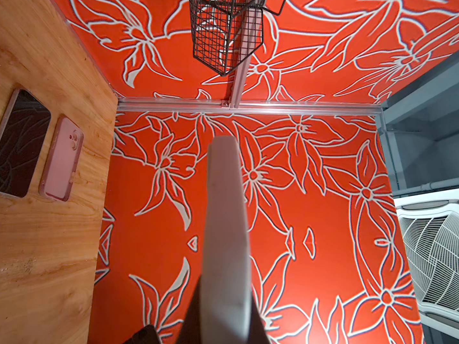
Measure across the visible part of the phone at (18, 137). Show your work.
Real size: about 14.6 cm
Edges: (0, 192), (33, 96)
Apparent size = sqrt((33 - 0)^2 + (192 - 96)^2) = 102 px
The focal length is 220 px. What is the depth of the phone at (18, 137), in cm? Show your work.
Depth = focal length * real size / apparent size = 220 * 14.6 / 102 = 31.5 cm
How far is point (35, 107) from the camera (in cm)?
35.3
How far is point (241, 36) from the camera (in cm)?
49.4
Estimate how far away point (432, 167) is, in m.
2.406
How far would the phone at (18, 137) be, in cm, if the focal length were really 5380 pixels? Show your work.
Depth = focal length * real size / apparent size = 5380 * 14.6 / 102 = 770.1 cm
